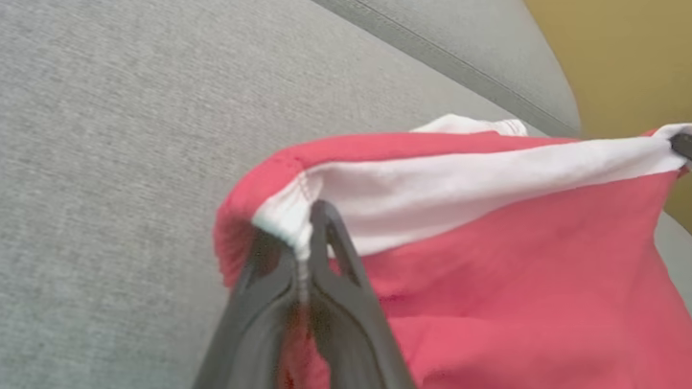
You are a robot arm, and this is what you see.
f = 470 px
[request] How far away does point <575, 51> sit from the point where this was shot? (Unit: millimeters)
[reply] Approximately 810 millimeters
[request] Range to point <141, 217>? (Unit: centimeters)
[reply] Approximately 13.8 centimeters
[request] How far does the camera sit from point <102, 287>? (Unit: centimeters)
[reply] Approximately 12.0 centimeters
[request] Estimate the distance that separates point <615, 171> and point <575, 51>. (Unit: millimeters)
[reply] Approximately 671 millimeters
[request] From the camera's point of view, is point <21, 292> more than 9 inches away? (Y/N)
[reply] N
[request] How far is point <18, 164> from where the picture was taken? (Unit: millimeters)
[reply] Approximately 124 millimeters
